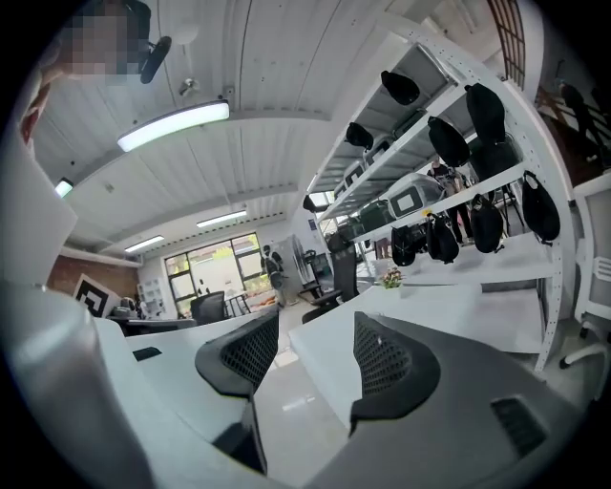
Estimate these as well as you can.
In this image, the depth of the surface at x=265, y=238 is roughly 467 centimeters.
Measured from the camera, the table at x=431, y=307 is 43 centimeters away.
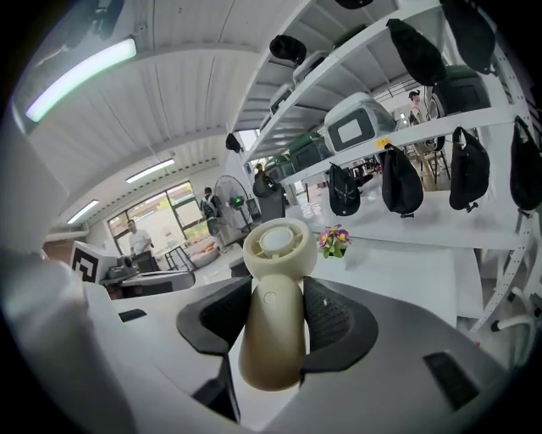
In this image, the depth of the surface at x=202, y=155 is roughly 340 centimeters.
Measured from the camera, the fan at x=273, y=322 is 7 centimeters away.
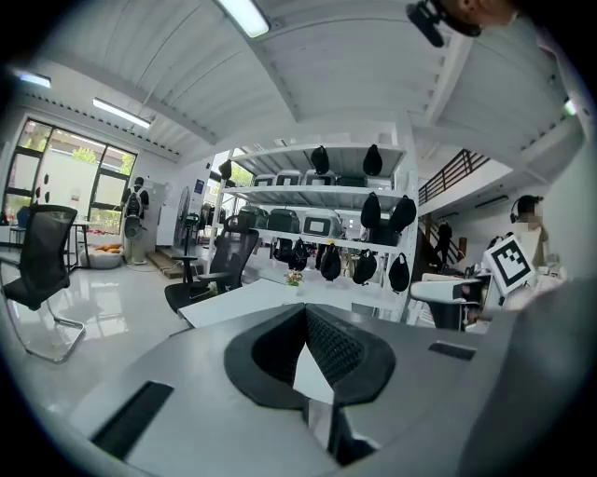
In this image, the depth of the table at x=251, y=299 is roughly 66 centimeters.
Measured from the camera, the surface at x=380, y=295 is 103 centimeters away.
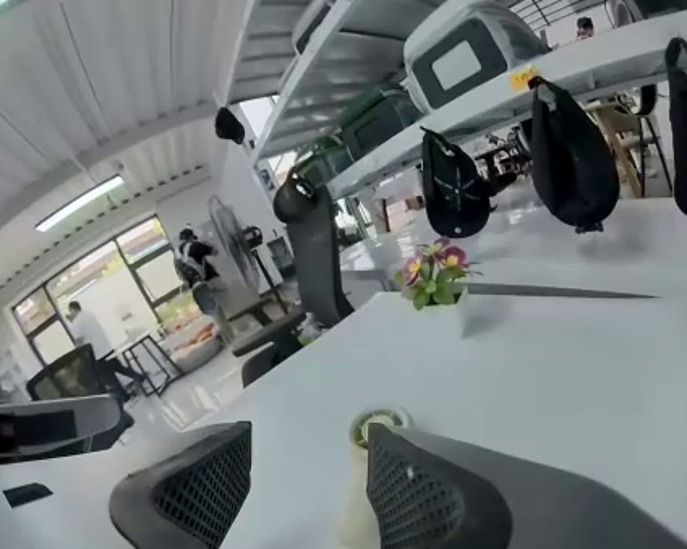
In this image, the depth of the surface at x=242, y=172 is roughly 420 centimeters.
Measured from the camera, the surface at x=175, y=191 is 359 centimeters away.
